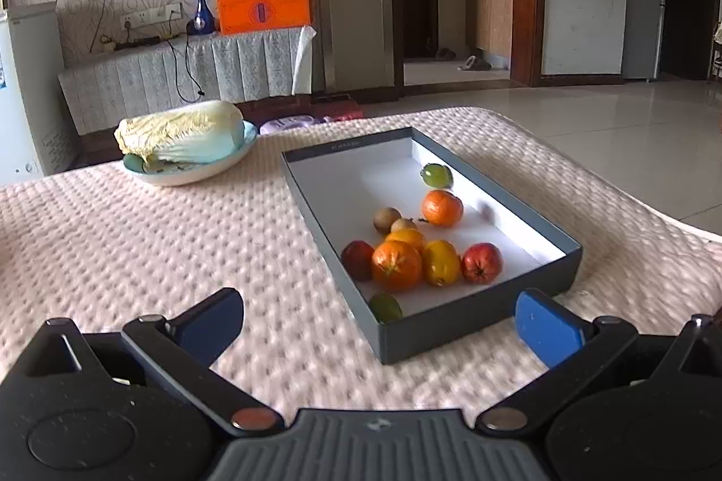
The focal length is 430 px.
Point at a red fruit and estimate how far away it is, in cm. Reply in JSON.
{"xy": [480, 264], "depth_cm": 31.5}
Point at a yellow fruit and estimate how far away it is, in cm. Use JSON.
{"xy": [440, 262], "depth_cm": 31.8}
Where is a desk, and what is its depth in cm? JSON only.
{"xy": [114, 245], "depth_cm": 39.5}
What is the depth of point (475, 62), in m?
3.122
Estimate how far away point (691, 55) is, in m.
3.076
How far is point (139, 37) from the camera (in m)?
1.864
